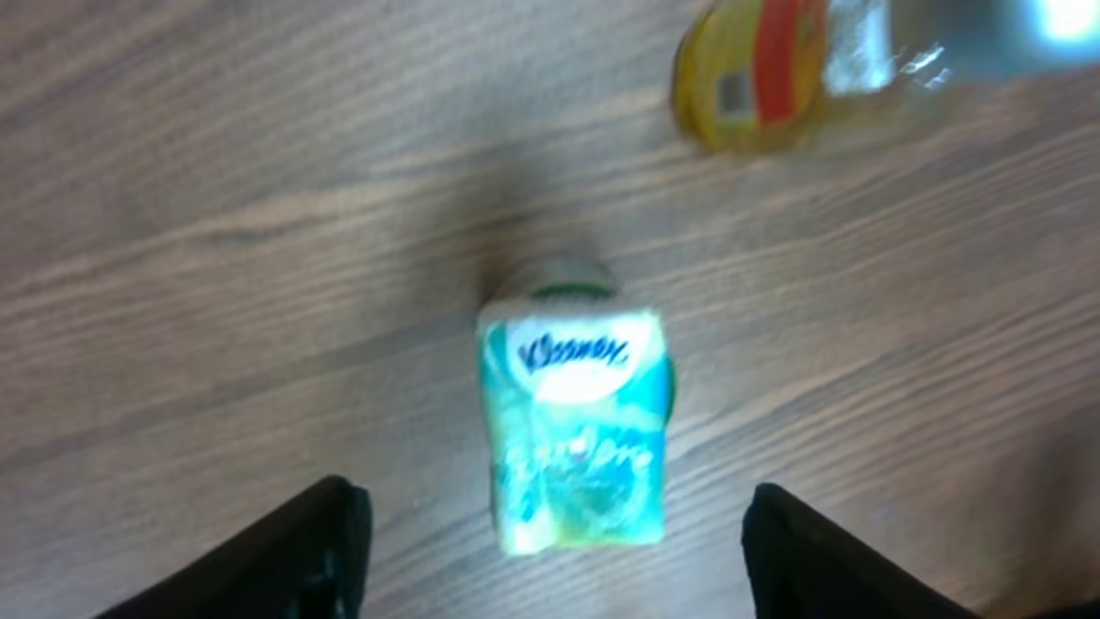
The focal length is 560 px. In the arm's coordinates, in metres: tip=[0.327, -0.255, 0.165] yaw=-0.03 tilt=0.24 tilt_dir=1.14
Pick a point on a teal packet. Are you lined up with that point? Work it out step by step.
Teal packet: at (578, 379)
Going straight down, the gripper lands at: (527, 384)
Offset right in the picture ≈ 0.014 m
Offset up in the picture ≈ 0.001 m
Picture right, in the arm's axes = (cos(yaw), sin(yaw)) = (cos(-0.03), sin(-0.03)) = (1.000, -0.030)
Picture up, in the arm's axes = (-sin(yaw), cos(yaw)) = (0.030, 1.000)
Move = offset right * picture right + offset up * picture up = 0.014 * (1.000, -0.030) + 0.001 * (0.030, 1.000) = (0.014, 0.001) m
Goal = tip + move = (0.327, -0.255) + (0.014, 0.001) = (0.341, -0.254) m
Length of the move = sqrt(0.014^2 + 0.001^2) = 0.014 m
Lined up (within 0.02 m)? 0.014 < 0.02, so yes
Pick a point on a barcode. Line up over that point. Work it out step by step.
Barcode: at (734, 85)
Going straight down, the gripper lands at: (527, 384)
Offset right in the picture ≈ 0.069 m
Offset up in the picture ≈ 0.085 m
Picture right, in the arm's axes = (cos(yaw), sin(yaw)) = (cos(-0.03), sin(-0.03)) = (1.000, -0.030)
Picture up, in the arm's axes = (-sin(yaw), cos(yaw)) = (0.030, 1.000)
Move = offset right * picture right + offset up * picture up = 0.069 * (1.000, -0.030) + 0.085 * (0.030, 1.000) = (0.072, 0.083) m
Goal = tip + move = (0.327, -0.255) + (0.072, 0.083) = (0.399, -0.172) m
Length of the move = sqrt(0.072^2 + 0.083^2) = 0.110 m
Lined up before moving (within 0.02 m)? 0.110 >= 0.02, so no
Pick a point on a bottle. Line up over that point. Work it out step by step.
Bottle: at (815, 76)
Going straight down, the gripper lands at: (527, 384)
Offset right in the picture ≈ 0.072 m
Offset up in the picture ≈ 0.080 m
Picture right, in the arm's axes = (cos(yaw), sin(yaw)) = (cos(-0.03), sin(-0.03)) = (1.000, -0.030)
Picture up, in the arm's axes = (-sin(yaw), cos(yaw)) = (0.030, 1.000)
Move = offset right * picture right + offset up * picture up = 0.072 * (1.000, -0.030) + 0.080 * (0.030, 1.000) = (0.074, 0.078) m
Goal = tip + move = (0.327, -0.255) + (0.074, 0.078) = (0.401, -0.177) m
Length of the move = sqrt(0.074^2 + 0.078^2) = 0.108 m
Lined up before moving (within 0.02 m)? 0.108 >= 0.02, so no
